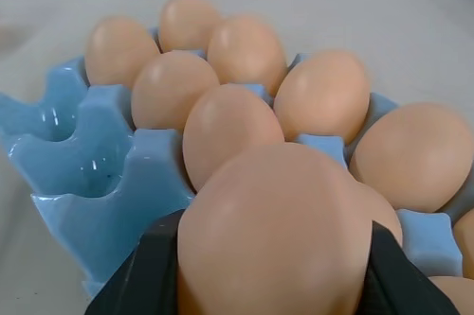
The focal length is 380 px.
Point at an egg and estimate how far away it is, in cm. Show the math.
Position in the image: (414, 156)
Endpoints: (376, 122), (459, 187)
Apparent size = √((459 − 376)² + (187 − 122)²) = 105 px
Physical size ≈ 3.9 cm
Distance from the camera = focal length × physical size ÷ apparent size = 380 × 3.9 ÷ 105 = 14.1 cm
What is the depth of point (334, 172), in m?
0.074
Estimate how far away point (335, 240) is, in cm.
6.5
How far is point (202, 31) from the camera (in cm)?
21.2
